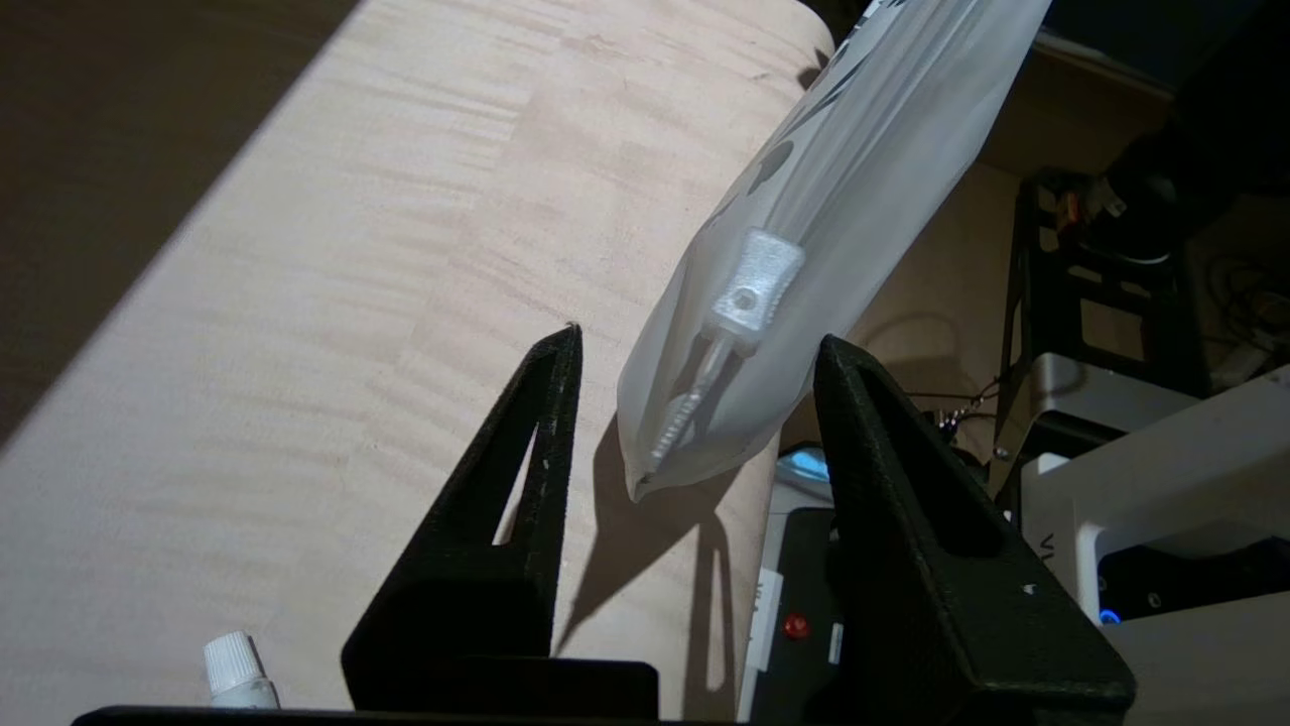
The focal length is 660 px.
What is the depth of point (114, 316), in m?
0.189
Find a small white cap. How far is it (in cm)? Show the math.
Position in the image: (235, 669)
Edges: (220, 636), (238, 685)
Size in pixels = sqrt((238 - 220)^2 + (685 - 636)^2) = 52 px
True size ≈ 1.2 cm
Distance from the camera = focal length * true size / size in pixels = 660 * 1.2 / 52 = 15.2 cm
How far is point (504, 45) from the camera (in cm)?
27.4
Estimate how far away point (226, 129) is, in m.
0.226
